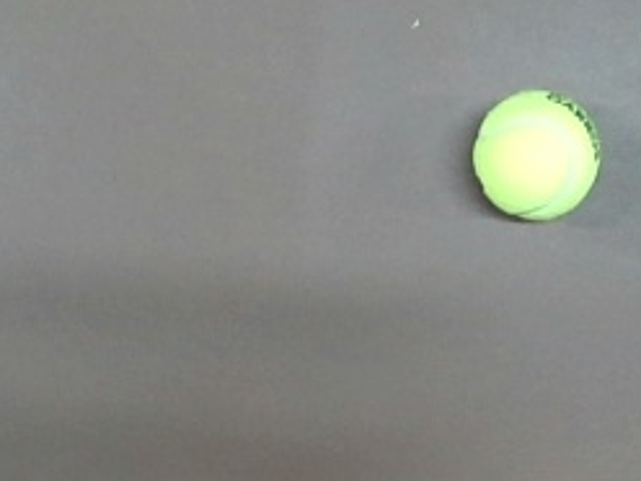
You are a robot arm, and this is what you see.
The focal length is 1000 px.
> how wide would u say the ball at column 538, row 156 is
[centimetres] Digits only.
6.4
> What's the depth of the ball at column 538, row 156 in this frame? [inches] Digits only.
20.2
